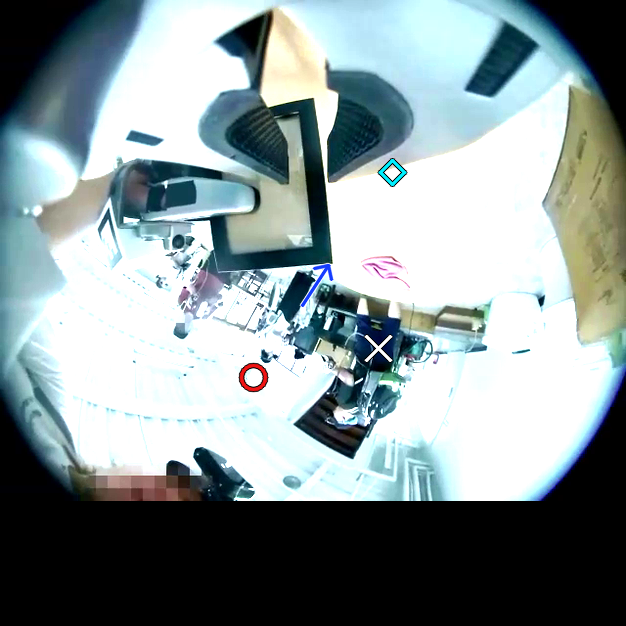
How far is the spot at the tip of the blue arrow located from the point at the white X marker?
about 108.5 cm
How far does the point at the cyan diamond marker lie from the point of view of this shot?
about 21.4 cm
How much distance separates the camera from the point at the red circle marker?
about 237.2 cm
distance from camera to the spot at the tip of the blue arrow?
about 65.5 cm
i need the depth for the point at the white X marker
about 113.3 cm
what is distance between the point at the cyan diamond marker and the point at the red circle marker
about 365.1 cm
